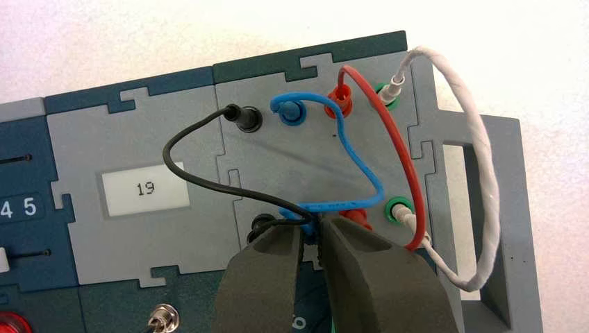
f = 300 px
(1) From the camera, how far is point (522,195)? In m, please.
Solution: 0.144
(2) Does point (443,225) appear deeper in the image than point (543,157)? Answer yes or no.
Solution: No
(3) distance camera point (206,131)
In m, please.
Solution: 0.158
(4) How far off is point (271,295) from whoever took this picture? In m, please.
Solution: 0.070
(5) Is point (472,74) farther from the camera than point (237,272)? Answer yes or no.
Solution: Yes
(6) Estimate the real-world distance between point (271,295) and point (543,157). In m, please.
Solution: 0.242
